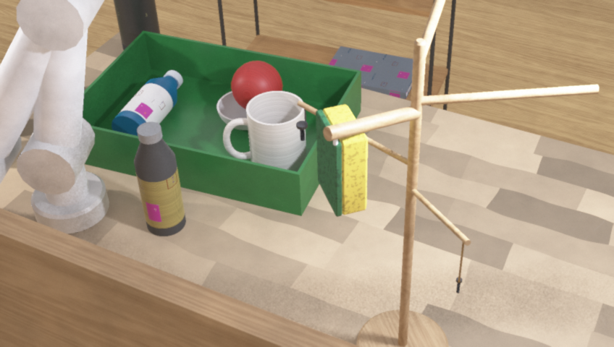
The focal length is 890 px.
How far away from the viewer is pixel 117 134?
1.255 m

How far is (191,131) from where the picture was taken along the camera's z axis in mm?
1371

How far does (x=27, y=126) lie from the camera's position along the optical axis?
140.0 centimetres

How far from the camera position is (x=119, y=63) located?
4.627ft

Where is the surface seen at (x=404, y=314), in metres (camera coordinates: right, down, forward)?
(0.109, 0.158, 0.990)

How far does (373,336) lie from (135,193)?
1.409 ft

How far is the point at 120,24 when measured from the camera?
152.1 centimetres

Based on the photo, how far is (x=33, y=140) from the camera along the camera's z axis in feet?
3.742

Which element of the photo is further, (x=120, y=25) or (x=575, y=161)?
(x=120, y=25)

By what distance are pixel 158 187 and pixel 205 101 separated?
0.320m

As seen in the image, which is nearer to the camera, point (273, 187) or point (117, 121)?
point (273, 187)

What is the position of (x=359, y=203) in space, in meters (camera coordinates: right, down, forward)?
(0.049, 0.028, 0.824)

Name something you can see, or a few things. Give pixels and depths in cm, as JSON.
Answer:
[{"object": "bottle", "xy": [149, 103], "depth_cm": 134.3}]

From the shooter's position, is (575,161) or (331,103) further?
(331,103)

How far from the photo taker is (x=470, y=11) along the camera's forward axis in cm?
339.3

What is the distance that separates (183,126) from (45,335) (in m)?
0.743

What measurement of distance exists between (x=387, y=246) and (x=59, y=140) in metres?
0.446

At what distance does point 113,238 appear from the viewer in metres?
1.200
